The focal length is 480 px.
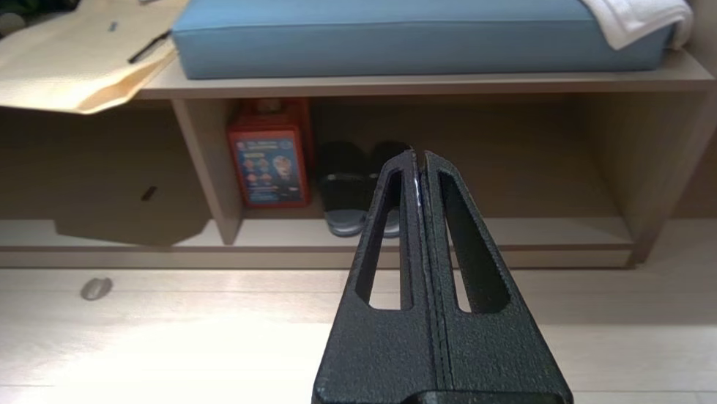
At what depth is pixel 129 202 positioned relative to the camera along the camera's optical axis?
105.8 centimetres

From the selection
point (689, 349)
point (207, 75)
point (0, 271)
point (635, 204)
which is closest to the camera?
point (207, 75)

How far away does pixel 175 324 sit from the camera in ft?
3.01

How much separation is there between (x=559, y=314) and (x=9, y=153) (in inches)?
52.21

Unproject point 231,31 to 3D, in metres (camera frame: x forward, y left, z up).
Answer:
(0.672, 0.178, 0.241)

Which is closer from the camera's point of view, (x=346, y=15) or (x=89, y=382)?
(x=346, y=15)

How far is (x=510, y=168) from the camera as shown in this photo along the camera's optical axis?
106.2cm

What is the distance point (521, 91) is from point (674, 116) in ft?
0.95

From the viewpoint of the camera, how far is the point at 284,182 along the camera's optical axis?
968 mm

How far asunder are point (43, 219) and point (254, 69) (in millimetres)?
658

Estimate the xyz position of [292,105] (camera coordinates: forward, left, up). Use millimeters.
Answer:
(951, 129, 192)

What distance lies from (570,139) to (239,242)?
796mm

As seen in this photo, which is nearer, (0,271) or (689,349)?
(689,349)

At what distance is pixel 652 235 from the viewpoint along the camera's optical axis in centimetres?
86.8

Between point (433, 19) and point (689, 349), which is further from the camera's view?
point (689, 349)

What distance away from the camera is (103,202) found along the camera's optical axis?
1063mm

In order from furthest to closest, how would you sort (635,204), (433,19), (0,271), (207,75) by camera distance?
(0,271)
(635,204)
(207,75)
(433,19)

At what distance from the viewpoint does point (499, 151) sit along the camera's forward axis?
1105 millimetres

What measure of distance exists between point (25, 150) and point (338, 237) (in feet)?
2.82

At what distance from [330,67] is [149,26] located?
1.319 ft

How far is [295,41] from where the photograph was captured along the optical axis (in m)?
0.67

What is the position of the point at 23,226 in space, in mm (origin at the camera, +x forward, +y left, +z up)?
(1027, 703, -50)

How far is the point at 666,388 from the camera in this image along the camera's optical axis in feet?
2.51
